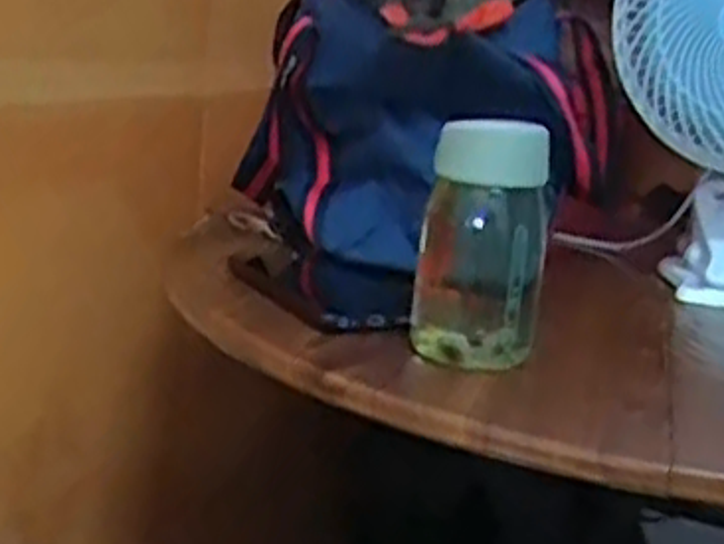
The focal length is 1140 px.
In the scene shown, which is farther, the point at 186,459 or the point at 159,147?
the point at 186,459

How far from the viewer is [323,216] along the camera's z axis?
2.764 feet

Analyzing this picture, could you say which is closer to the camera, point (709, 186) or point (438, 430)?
point (438, 430)

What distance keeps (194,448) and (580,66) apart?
0.655 m

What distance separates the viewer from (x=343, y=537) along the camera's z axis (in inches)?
53.58

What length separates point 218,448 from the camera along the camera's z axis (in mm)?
1286

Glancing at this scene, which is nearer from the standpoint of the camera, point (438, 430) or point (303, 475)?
point (438, 430)

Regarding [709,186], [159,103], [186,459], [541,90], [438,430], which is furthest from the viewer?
[186,459]

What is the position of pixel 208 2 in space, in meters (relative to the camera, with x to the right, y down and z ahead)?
(-0.142, -0.248, 1.054)

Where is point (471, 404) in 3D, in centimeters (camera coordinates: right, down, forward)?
(6.0, 7.3, 62.3)

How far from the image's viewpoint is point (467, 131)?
60.6 centimetres

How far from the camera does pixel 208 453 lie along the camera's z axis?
1.290 meters

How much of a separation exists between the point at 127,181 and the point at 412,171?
1.299ft

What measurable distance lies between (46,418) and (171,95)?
0.326 metres

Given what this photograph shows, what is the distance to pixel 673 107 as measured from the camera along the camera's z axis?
2.469 feet

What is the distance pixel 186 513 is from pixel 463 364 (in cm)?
76.4

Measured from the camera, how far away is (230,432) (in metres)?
1.275

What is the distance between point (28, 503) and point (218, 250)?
0.949 ft

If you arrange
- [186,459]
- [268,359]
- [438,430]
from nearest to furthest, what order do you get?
[438,430] < [268,359] < [186,459]

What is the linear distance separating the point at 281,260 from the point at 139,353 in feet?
1.167

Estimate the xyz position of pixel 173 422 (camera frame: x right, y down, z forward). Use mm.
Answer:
(-208, 166, 1253)

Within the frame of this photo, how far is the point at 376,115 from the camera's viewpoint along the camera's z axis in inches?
30.51

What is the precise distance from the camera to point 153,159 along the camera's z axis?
107.7cm
